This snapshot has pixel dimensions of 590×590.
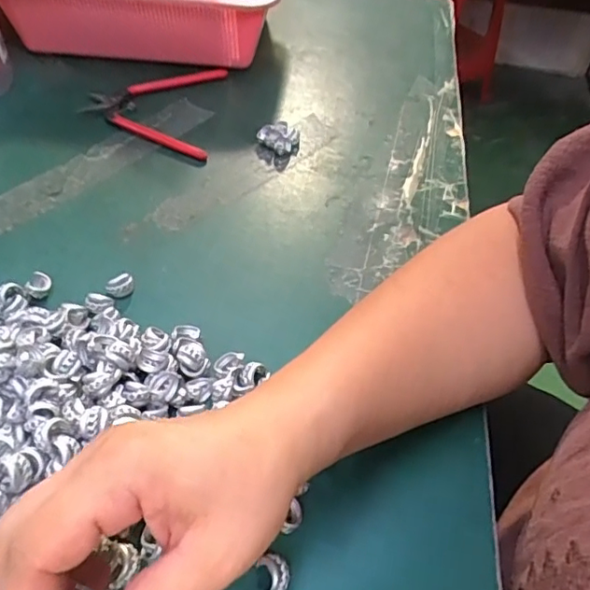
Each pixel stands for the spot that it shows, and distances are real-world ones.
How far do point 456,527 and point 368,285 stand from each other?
169 mm

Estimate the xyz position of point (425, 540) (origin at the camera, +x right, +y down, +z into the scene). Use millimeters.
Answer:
(65, 122, 274)

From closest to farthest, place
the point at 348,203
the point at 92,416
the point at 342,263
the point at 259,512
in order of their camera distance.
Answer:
the point at 259,512 < the point at 92,416 < the point at 342,263 < the point at 348,203

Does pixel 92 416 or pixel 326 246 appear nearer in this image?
pixel 92 416

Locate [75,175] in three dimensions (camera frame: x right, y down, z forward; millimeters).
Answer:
(-179, -97, 450)

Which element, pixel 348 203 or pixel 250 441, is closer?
pixel 250 441

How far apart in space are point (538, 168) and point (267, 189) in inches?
8.63

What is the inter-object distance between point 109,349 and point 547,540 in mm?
232

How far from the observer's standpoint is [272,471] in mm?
203

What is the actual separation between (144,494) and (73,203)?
0.30m

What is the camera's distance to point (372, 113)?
1.769 ft

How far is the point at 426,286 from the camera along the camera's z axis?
0.29 m

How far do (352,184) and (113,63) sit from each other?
0.972 feet

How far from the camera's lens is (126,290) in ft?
1.19

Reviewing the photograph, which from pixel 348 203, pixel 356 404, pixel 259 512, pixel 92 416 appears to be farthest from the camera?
pixel 348 203

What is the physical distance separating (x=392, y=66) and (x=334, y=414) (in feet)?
1.59

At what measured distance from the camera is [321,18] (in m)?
0.68

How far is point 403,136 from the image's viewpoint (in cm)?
51.4

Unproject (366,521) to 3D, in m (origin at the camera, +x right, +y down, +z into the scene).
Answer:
(0.036, 0.114, 0.277)

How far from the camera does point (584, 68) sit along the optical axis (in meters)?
2.47

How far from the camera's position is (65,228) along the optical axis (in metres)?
0.41

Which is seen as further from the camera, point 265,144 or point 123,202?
point 265,144

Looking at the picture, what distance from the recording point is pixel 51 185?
1.446 feet
